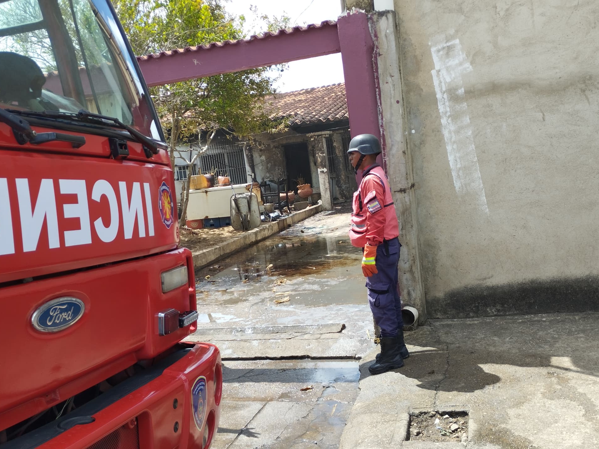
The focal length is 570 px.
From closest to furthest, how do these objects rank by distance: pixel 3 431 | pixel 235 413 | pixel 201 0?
pixel 3 431, pixel 235 413, pixel 201 0

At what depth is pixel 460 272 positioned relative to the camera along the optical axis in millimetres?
4927

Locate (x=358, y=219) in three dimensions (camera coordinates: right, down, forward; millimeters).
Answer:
(428, -33, 4157)

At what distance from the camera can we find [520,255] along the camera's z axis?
15.7 ft

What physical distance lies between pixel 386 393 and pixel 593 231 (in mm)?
2310

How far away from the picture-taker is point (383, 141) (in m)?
4.77

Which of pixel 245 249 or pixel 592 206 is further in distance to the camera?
pixel 245 249

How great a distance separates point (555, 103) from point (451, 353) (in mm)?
2166

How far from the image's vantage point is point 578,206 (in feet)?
15.3

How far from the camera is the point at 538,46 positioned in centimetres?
462

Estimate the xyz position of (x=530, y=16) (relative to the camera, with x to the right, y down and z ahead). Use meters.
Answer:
(1.83, -1.65, 4.61)

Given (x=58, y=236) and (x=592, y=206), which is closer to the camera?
(x=58, y=236)

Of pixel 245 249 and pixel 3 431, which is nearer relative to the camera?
pixel 3 431

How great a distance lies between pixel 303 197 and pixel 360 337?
1425 cm

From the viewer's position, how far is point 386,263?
4.08 metres

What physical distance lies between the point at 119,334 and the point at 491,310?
3661 mm

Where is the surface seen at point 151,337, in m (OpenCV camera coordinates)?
(-0.58, 0.45, 2.24)

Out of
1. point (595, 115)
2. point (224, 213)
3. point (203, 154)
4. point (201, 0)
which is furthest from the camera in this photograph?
point (203, 154)

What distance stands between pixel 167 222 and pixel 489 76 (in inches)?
131

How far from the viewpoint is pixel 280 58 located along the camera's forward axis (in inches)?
221

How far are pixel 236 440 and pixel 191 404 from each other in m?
1.30

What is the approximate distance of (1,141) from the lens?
5.38 ft

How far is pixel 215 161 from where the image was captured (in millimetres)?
19742
